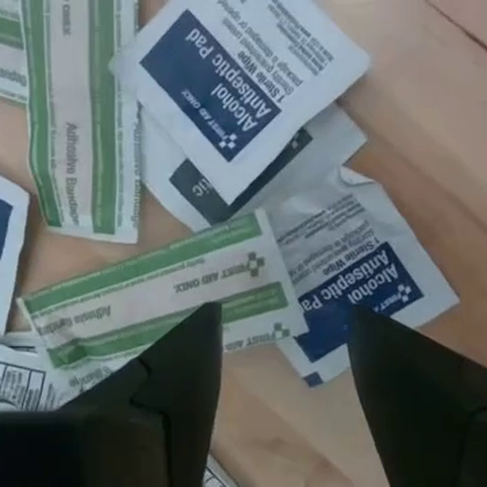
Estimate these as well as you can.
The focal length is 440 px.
Relative to my fingers, the pale-green strip at column 163, row 291 is on my left.
Relative to my fingers, the blue-print antiseptic packet at column 359, row 277 is on my right.
Looking through the camera, the blue-print antiseptic packet at column 359, row 277 is about 11.8cm away.
The estimated depth of the pale-green strip at column 163, row 291 from the camera is 13.0cm.
